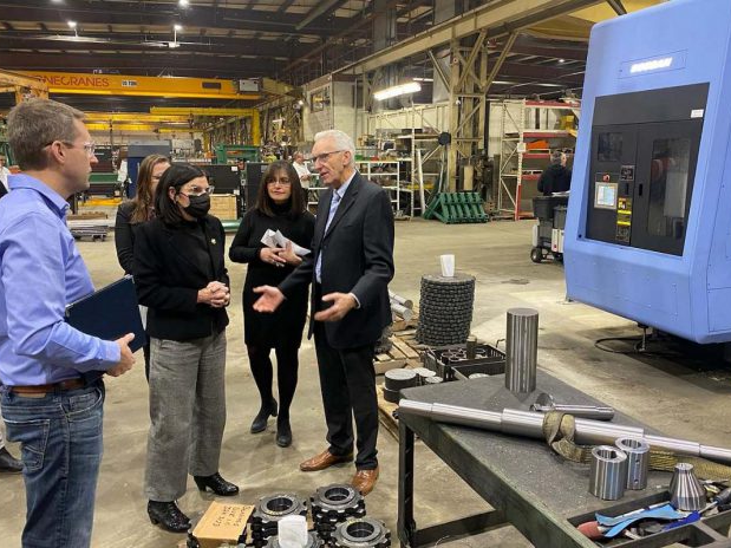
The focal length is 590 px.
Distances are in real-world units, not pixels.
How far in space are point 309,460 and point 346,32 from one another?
14850mm

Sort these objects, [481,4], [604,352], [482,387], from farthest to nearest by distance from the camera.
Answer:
[481,4], [604,352], [482,387]

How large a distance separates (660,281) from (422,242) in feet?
22.0

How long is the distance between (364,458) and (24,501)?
1615 mm

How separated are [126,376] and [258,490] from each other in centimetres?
207

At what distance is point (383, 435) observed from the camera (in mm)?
3487

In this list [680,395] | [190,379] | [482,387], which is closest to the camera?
[482,387]

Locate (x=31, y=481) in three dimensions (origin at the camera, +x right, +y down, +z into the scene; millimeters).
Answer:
(-905, 562, 1621)

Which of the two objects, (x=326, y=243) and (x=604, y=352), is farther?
(x=604, y=352)

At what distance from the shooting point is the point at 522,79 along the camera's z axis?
19.0 meters

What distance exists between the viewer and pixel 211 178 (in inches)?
458

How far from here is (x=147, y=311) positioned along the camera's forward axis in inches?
103

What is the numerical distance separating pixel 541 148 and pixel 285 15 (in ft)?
24.9

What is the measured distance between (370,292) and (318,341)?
49 cm

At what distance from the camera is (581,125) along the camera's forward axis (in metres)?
4.63

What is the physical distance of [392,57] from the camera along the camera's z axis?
13.9 meters

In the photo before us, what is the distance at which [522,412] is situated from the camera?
161 centimetres

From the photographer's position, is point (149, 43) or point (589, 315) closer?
point (589, 315)

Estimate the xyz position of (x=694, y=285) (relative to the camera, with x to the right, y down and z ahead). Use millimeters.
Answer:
(2052, 70, 3613)

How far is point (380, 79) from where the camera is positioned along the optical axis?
1560cm

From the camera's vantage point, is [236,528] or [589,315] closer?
[236,528]

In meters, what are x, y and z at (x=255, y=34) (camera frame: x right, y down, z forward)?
(-3.37, -7.35, 18.21)

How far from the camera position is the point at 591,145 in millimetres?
4520
